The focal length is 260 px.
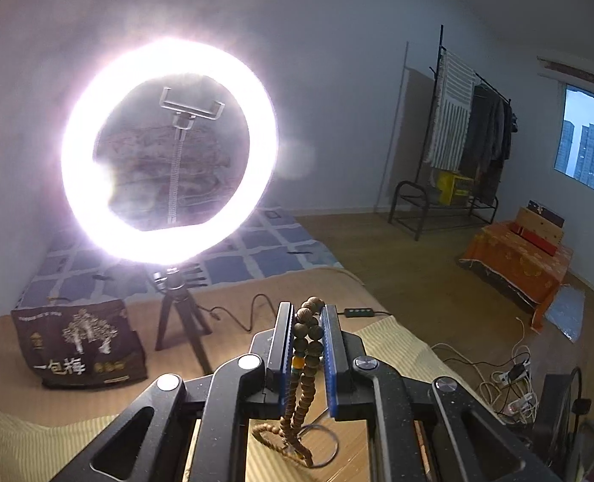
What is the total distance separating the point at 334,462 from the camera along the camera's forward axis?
0.262m

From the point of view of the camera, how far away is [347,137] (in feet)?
5.867

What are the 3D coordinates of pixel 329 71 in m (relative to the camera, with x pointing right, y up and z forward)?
(0.210, 1.135, 1.483)

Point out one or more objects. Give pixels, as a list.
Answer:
- wooden bead necklace [306,342]

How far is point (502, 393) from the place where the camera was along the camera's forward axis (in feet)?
2.039

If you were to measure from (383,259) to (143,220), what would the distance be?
141.4 centimetres

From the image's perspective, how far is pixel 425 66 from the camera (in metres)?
1.720

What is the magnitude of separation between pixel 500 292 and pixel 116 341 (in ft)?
5.997

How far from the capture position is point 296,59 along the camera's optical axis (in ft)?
4.467

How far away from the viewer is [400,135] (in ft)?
6.424

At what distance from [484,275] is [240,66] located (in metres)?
1.743

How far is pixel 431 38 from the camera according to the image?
5.193 feet

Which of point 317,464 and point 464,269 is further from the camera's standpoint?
point 464,269

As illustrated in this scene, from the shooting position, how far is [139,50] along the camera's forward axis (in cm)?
16.3

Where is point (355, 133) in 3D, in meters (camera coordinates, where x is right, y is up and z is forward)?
(0.430, 0.799, 1.795)

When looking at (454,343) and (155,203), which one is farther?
(454,343)

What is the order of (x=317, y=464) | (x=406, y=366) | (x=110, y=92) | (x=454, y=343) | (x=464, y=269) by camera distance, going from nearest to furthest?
(x=110, y=92) → (x=317, y=464) → (x=406, y=366) → (x=454, y=343) → (x=464, y=269)

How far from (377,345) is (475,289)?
120.0cm
